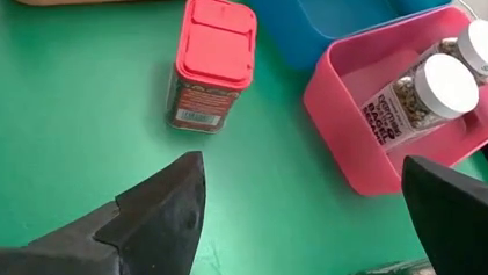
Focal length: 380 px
Q: Measure the sideways offset of the red-lidded tin at [208, 59] from the jaws. Measure in centimeters.
A: 5.1 cm left
Q: how much further does the gripper need to advance to be level with the red-lidded tin at [208, 59]
Measure in centimeters.
A: 12.9 cm
